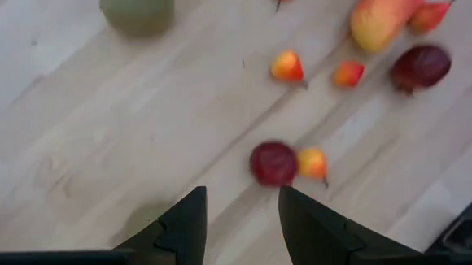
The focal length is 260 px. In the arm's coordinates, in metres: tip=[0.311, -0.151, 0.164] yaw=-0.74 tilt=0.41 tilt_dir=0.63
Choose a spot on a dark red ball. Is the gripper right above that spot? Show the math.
Dark red ball: pixel (273, 163)
Spot straight below the gripper: (212, 175)
Gap right in the picture ≈ 0.054 m
Gap up in the picture ≈ 0.013 m
Picture right, in the arm's axes = (cos(yaw), sin(yaw)) = (cos(-0.74), sin(-0.74)) = (0.738, -0.674)
Picture up, in the arm's axes = (-sin(yaw), cos(yaw)) = (0.674, 0.738)
Move = gap right × picture right + gap up × picture up = 0.054 × (0.738, -0.674) + 0.013 × (0.674, 0.738) = (0.049, -0.027) m
Goal = tip + move = (0.311, -0.151) + (0.049, -0.027) = (0.360, -0.178) m
Length of the move = √(0.049² + (-0.027)²) = 0.056 m
Lined up (within 0.02 m)? 0.056 ≥ 0.02, so no
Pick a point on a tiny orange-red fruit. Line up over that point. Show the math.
Tiny orange-red fruit: pixel (312, 163)
Spot straight below the gripper: (212, 175)
Gap right in the picture ≈ 0.100 m
Gap up in the picture ≈ 0.013 m
Picture right, in the arm's axes = (cos(yaw), sin(yaw)) = (cos(-0.74), sin(-0.74)) = (0.738, -0.674)
Picture up, in the arm's axes = (-sin(yaw), cos(yaw)) = (0.674, 0.738)
Move = gap right × picture right + gap up × picture up = 0.100 × (0.738, -0.674) + 0.013 × (0.674, 0.738) = (0.083, -0.058) m
Goal = tip + move = (0.311, -0.151) + (0.083, -0.058) = (0.394, -0.209) m
Length of the move = √(0.083² + (-0.058)²) = 0.101 m
Lined up before moving (within 0.02 m)? 0.101 ≥ 0.02, so no
